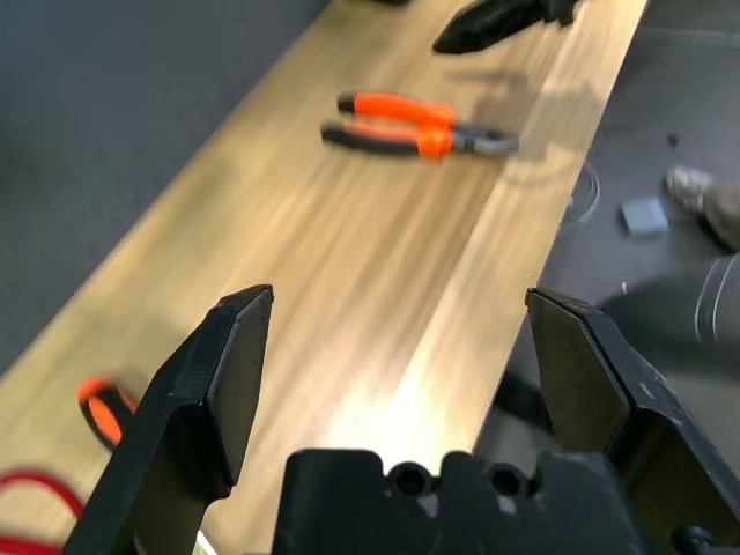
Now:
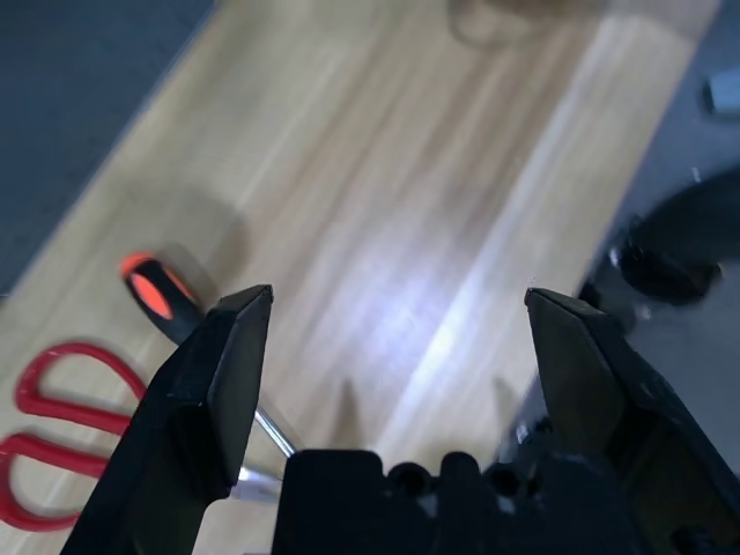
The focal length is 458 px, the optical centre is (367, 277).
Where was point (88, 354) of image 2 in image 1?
[34, 480]
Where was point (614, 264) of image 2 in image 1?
hidden
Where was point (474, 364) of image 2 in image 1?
hidden
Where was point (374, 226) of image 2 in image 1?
[316, 348]
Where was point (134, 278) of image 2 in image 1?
[91, 401]
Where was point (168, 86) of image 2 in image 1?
[140, 228]
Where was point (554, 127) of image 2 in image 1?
[468, 260]
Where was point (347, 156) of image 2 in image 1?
[294, 287]
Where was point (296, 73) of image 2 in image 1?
[252, 217]
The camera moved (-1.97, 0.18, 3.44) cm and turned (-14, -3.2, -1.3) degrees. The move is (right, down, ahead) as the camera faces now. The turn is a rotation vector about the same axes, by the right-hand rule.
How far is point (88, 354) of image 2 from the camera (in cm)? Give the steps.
Match in image 1: (34, 480)
Lens distortion: small
Without the rotation = (34, 480) rotated by (14, 3.2, 1.3) degrees = (90, 346)
Parallax in y = 346 − 354 = -8 px, too small to triangulate
Depth by eye ≈ 25.8 cm
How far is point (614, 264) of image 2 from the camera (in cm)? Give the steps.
Match in image 1: hidden, so can't triangulate
Depth by eye ≈ 52.9 cm
